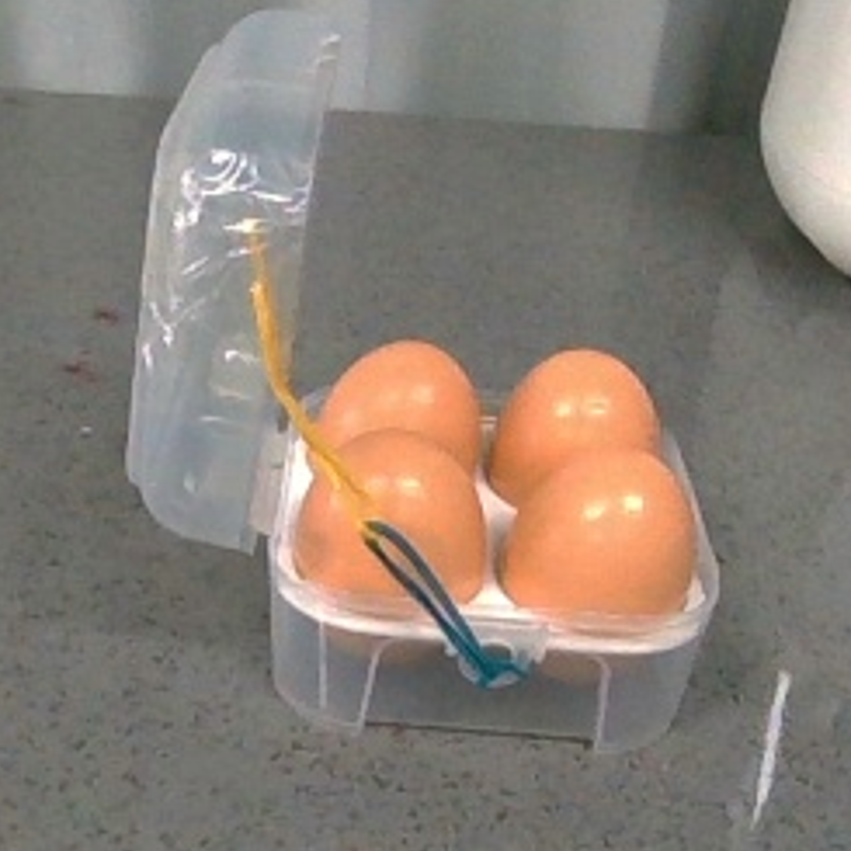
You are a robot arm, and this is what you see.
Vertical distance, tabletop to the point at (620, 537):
51 mm
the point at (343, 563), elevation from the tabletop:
42 mm
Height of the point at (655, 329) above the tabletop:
0 mm
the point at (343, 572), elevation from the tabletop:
40 mm
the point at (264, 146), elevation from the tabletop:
129 mm
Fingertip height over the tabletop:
133 mm
